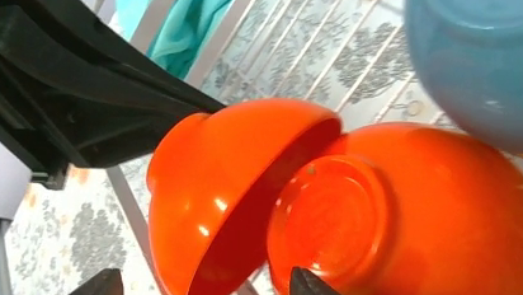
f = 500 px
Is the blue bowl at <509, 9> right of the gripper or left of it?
right

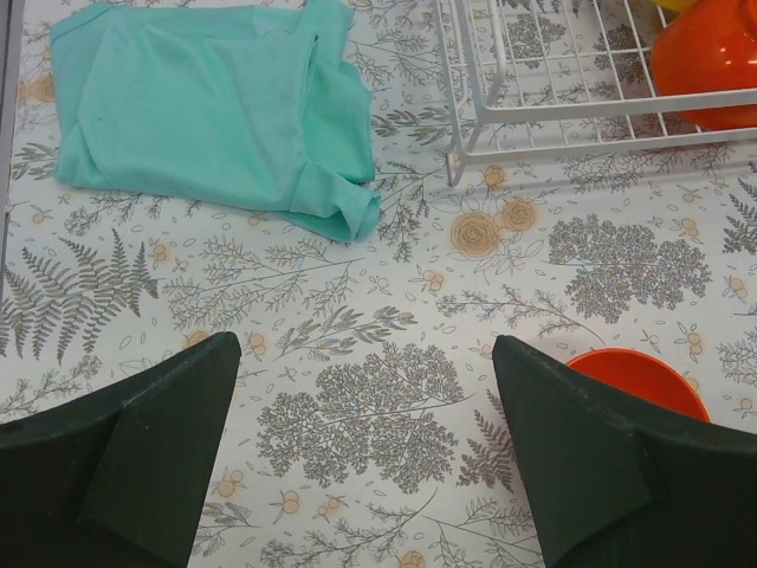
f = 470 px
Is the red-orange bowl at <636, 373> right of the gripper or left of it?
right

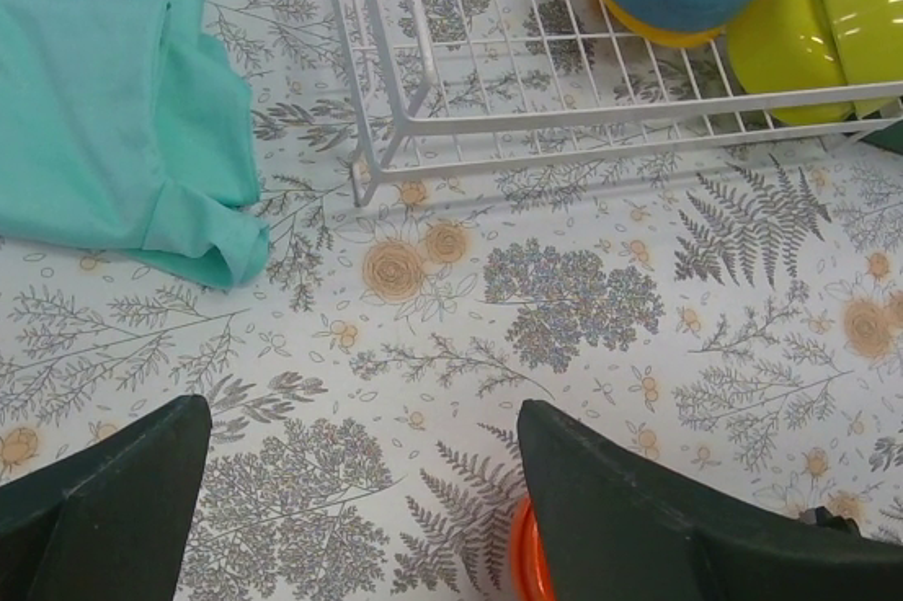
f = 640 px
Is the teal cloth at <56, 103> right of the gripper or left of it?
left

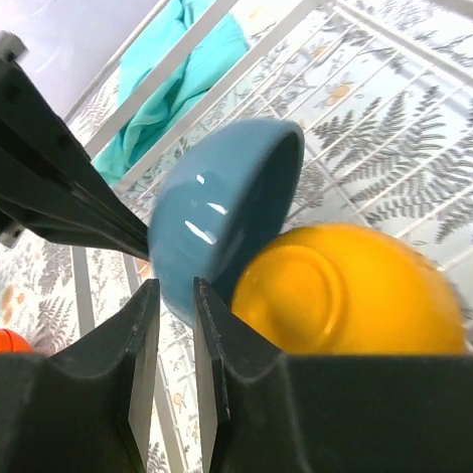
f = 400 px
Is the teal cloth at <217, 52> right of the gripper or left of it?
right

